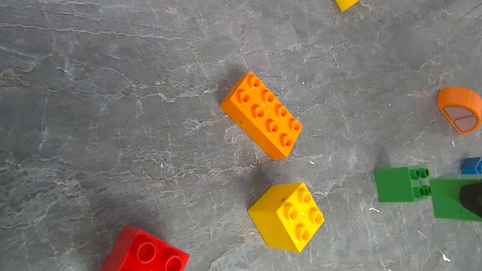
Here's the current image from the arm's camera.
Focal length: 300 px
In the real world, how wide is the orange block at pixel (250, 103)? Measure in centimetres. Answer: 3.5 centimeters.
the yellow cube at pixel (286, 215) how wide
Measure in centimetres. Answer: 4.6 centimeters.
I'm wondering how far the yellow cube at pixel (286, 215) is from the orange block at pixel (250, 103). Measure in centimetres. Answer: 8.0 centimeters.
Estimate the actual length of the orange block at pixel (250, 103). Measure in centimetres. Answer: 6.4 centimeters.
